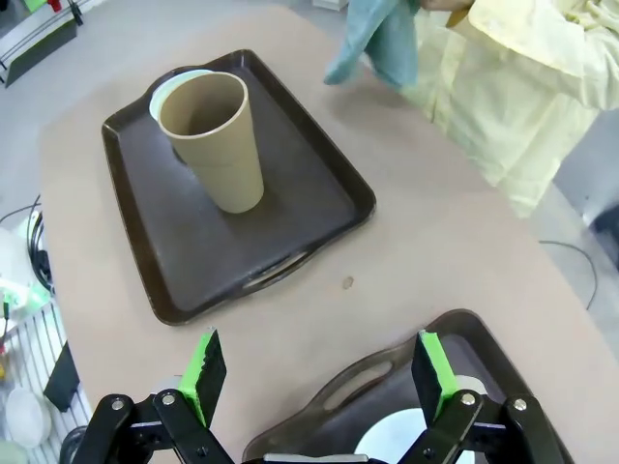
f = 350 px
Q1. Say whether the spot at pixel (410,312) sits closer to the lens than the spot at pixel (133,14) does.
A1. Yes.

Q2. What's the distance to the spot at pixel (598,203) from the camera position?
A2. Around 53.5in.

Q3. With the spot at pixel (181,264) as zero, what's the depth of the spot at pixel (62,60)?
A3. Around 68.5in.

Q4. Is the spot at pixel (225,184) or the spot at pixel (422,191) the nearer one?
A4. The spot at pixel (225,184).

